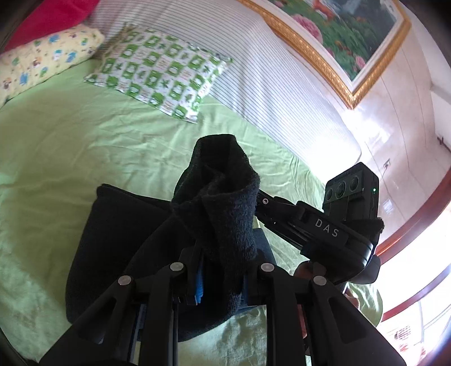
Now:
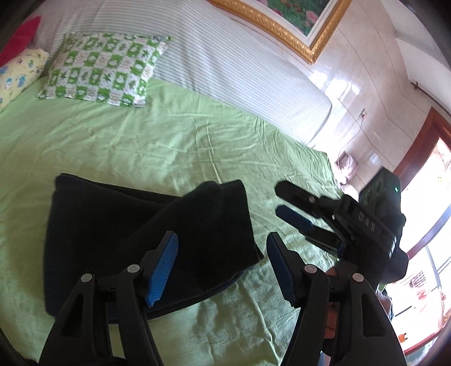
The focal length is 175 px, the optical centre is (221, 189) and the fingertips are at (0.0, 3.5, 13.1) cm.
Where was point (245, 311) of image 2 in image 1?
[261, 334]
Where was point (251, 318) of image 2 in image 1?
[265, 340]
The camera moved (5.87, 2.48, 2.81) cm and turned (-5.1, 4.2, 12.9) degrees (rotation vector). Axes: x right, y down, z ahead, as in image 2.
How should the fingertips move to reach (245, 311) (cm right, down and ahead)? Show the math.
Same point in image 1: (261, 334)
Lens distortion: too large to triangulate
Depth ≈ 17.7 cm
Right of the camera ≈ 2.9 cm
Down from the camera ≈ 15.3 cm
Offset = (right, down, depth) - fingertips = (2.9, 15.3, 17.7) - (0.0, 3.5, 13.1) = (2.9, 11.8, 4.6) cm
Would closing now pinch that exact spot? no
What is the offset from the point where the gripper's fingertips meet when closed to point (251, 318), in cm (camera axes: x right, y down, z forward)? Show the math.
Same point in image 1: (265, 340)
Lens distortion: too large to triangulate
Depth ≈ 17.2 cm
Right of the camera ≈ 3.8 cm
Down from the camera ≈ 16.2 cm
Offset = (right, down, depth) - fingertips = (3.8, 16.2, 17.2) - (0.0, 3.5, 13.1) = (3.8, 12.7, 4.1) cm
Would closing now pinch that exact spot? no
